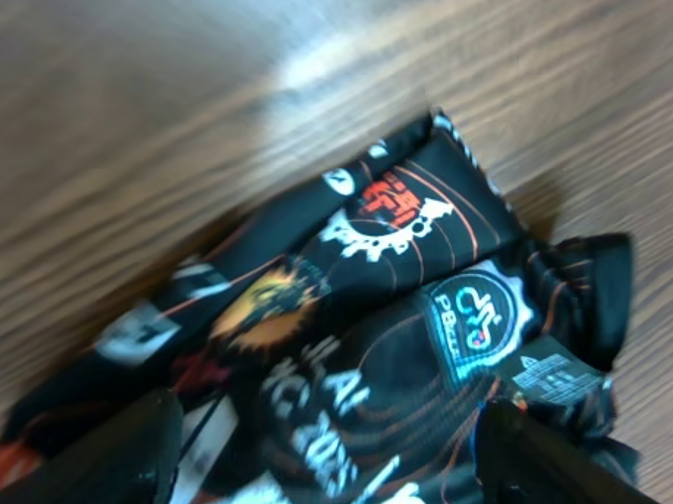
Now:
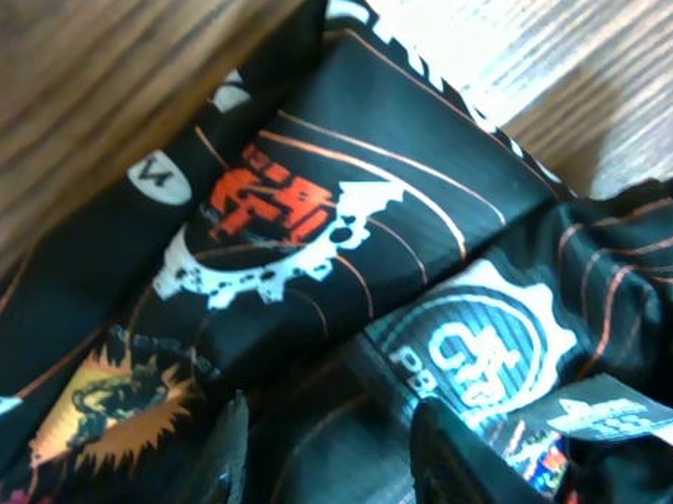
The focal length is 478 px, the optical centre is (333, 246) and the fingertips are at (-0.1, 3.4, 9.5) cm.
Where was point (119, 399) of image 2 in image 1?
[278, 299]
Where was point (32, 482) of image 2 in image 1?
[204, 349]
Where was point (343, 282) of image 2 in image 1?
[410, 257]
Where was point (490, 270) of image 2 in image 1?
[491, 265]
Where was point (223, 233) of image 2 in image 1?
[365, 211]
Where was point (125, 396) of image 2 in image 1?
[282, 298]
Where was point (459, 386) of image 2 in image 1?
[467, 328]
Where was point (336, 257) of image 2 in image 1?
[411, 240]
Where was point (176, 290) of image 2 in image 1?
[331, 238]
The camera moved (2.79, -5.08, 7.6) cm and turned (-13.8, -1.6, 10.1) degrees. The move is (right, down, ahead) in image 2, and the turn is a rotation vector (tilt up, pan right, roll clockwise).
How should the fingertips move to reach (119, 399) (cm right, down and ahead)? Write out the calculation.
Match in image 1: (278, 299)
Lens distortion: small
Corrected for the turn = (278, 299) rotated by (13.8, 1.6, -10.1) degrees = (291, 192)
Shift in y = 192 − 399 = -207 px
Pixels from centre = 192 − 246 = -54 px
Depth = (focal length × move down − pixels from centre × move ahead) ÷ shift = (478 × (-5.08) − (-54) × 7.6) ÷ (-207) = (-2428.24 − (-410.4)) ÷ (-207) = -2017.84 ÷ (-207) = 9.7 cm
Right of the camera = (x − centre x) × depth ÷ focal length = (119 − 333) × 9.7 ÷ 478 = -4.3 cm
Down from the camera = (y − centre y) × depth ÷ focal length = (399 − 246) × 9.7 ÷ 478 = 3.1 cm
From the fingertips = (right, down, depth) − fingertips = (-4.3, 3.1, 9.7) − (-0.1, 3.4, 9.5) = (-4.2, -0.3, 0.2) cm
If I closed now, would that point be between the fingertips? maybe
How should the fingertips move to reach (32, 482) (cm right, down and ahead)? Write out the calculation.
Match in image 1: (204, 349)
Lens distortion: small
Corrected for the turn = (204, 349) rotated by (13.8, 1.6, -10.1) degrees = (231, 252)
Shift in y = 252 − 482 = -230 px
Pixels from centre = 252 − 246 = 6 px
Depth = (focal length × move down − pixels from centre × move ahead) ÷ shift = (478 × (-5.08) − 6 × 7.6) ÷ (-230) = (-2428.24 − 45.6) ÷ (-230) = -2473.84 ÷ (-230) = 10.8 cm
Right of the camera = (x − centre x) × depth ÷ focal length = (32 − 333) × 10.8 ÷ 478 = -6.8 cm
Down from the camera = (y − centre y) × depth ÷ focal length = (482 − 246) × 10.8 ÷ 478 = 5.3 cm
From the fingertips = (right, down, depth) − fingertips = (-6.8, 5.3, 10.8) − (-0.1, 3.4, 9.5) = (-6.7, 1.9, 1.3) cm
If I closed now, would that point be between the fingertips? no
